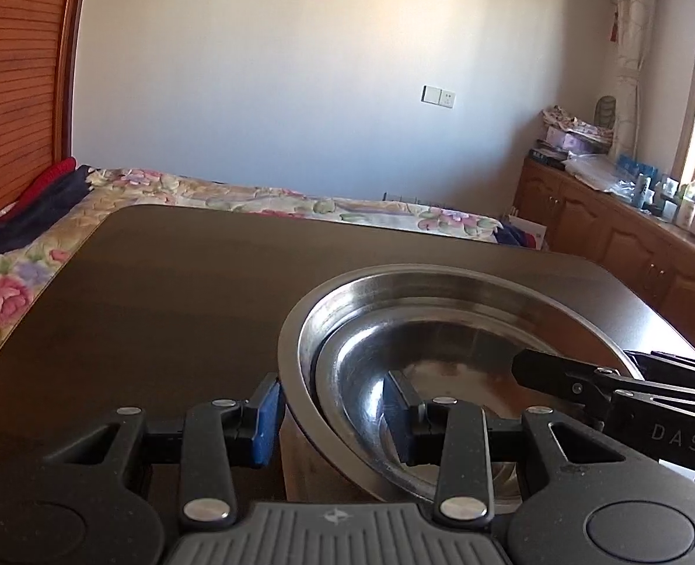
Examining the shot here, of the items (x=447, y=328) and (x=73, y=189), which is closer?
(x=447, y=328)

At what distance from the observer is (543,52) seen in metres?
1.969

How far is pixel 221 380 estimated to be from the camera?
25.1cm

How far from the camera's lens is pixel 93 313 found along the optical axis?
0.281 m

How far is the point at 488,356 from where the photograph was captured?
217mm

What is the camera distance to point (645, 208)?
151.7 cm

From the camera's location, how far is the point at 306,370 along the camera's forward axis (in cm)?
16.0

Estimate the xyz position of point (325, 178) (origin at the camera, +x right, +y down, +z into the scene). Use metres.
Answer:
(-0.110, -0.537, 2.195)

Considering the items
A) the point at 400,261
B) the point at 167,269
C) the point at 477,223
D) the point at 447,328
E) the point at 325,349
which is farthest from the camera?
the point at 477,223

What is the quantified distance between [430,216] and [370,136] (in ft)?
2.709

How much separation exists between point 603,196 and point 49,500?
199.2cm

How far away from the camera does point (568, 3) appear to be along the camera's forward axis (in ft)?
5.995

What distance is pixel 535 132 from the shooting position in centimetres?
218.4

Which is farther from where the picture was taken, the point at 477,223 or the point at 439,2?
the point at 439,2

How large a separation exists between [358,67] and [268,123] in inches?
20.56

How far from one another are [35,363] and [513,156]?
2441mm

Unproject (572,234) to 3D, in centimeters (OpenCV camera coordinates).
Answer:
(105.3, -22.1, 182.6)

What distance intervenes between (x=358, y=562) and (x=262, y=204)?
1.340m

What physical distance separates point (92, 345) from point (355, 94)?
2.023 m

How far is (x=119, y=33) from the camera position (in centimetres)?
167.7

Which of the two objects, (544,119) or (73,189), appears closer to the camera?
(73,189)

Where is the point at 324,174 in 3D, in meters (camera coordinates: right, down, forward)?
(-0.116, -0.554, 2.187)

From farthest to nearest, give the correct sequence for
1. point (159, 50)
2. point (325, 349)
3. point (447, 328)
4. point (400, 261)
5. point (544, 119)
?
point (544, 119) > point (159, 50) > point (400, 261) > point (447, 328) > point (325, 349)
